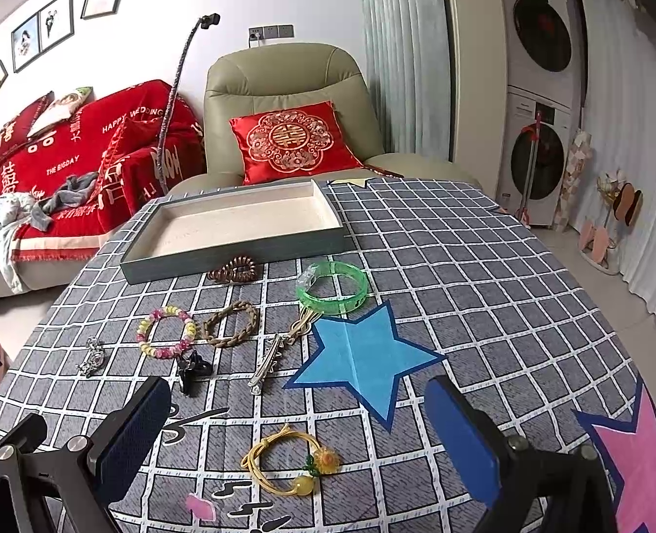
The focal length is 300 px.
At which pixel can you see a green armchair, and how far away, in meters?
[289, 101], 1.156 meters

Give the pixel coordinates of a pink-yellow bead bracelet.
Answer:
(166,331)

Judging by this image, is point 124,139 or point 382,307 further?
point 124,139

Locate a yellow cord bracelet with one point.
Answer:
(287,461)

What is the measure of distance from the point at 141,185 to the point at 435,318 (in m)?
1.012

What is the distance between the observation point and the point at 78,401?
184 millimetres

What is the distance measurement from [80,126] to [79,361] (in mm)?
1778

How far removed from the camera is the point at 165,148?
110.7 cm

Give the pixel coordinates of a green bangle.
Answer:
(334, 288)

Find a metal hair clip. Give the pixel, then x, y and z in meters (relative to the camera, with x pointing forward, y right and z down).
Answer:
(268, 362), at (0.229, -0.047, 0.077)

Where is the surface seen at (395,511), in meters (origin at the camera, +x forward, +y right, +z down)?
(0.134, 0.046, 0.146)

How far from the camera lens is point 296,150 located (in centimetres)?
99.0

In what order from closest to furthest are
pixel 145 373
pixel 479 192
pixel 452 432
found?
pixel 452 432, pixel 145 373, pixel 479 192

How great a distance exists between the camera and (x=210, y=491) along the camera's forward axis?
0.468 ft

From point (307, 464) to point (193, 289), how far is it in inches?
9.46

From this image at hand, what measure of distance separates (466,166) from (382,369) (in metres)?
1.173

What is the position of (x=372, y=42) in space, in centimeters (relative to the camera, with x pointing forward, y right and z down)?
(129.2, 27.6, -122.0)

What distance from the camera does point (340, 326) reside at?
27.5 centimetres

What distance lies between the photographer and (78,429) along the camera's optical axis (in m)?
0.161

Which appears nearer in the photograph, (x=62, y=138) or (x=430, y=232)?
(x=430, y=232)

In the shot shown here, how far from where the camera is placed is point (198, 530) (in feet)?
0.384

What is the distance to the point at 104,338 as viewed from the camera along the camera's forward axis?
10.01 inches

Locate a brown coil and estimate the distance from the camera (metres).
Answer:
(237, 269), 0.349 metres
